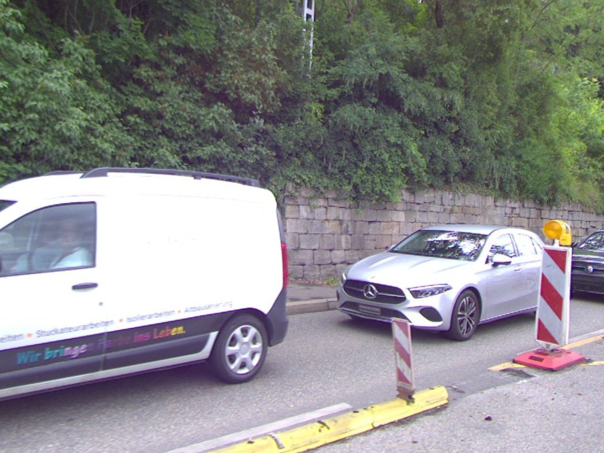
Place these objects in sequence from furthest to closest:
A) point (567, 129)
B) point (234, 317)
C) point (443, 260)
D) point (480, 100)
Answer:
point (567, 129), point (480, 100), point (443, 260), point (234, 317)

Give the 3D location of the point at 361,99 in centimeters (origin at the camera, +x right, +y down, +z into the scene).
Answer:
(130, -273, 1286)

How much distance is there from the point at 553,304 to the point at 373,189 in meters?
6.44

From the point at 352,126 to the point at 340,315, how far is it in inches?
193

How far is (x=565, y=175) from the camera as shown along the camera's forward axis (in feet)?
69.3

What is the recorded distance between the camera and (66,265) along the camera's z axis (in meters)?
3.92

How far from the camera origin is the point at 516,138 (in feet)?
61.3

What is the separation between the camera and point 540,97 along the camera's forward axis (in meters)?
19.5

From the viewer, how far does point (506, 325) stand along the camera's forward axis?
8.55 m

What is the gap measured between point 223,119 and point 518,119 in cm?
1184

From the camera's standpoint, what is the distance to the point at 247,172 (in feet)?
33.5

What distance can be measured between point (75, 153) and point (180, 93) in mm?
2539

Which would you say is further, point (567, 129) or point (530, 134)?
point (567, 129)

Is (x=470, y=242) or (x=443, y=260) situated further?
(x=470, y=242)

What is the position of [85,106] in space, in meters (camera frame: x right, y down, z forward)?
(-3.28, -1.75, 8.30)

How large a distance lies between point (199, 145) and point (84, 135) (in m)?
2.00

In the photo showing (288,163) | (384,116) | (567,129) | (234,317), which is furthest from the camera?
(567,129)

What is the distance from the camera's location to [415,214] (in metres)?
14.1

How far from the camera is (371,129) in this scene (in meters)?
12.3

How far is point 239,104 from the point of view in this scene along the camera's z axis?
36.6ft

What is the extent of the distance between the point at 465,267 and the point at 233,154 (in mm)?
4407

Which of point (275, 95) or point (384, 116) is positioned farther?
point (384, 116)

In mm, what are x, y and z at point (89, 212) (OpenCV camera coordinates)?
(-1879, -116, 4853)
